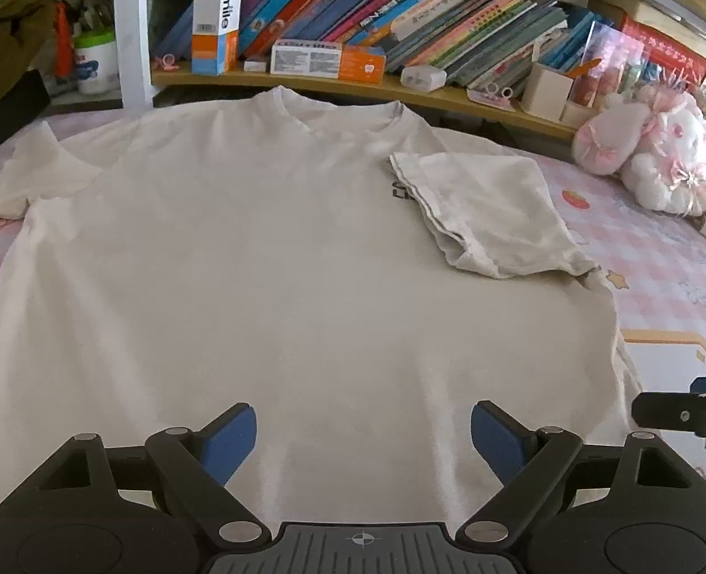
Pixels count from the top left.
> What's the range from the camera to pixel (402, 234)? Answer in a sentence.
Pixel (402, 234) sits about 330 millimetres away.
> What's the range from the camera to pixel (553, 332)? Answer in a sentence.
Pixel (553, 332) sits about 271 millimetres away.
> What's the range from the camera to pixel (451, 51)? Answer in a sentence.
Pixel (451, 51) sits about 509 millimetres away.
